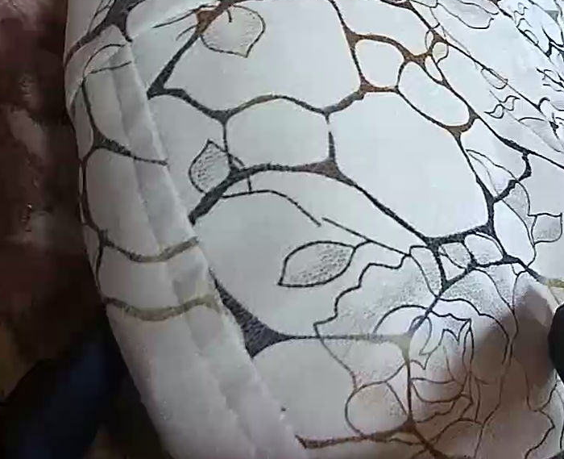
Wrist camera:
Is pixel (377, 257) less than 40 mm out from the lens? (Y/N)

N

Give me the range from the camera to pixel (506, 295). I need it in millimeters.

about 105 mm

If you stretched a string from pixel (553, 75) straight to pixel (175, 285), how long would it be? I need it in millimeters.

about 157 mm

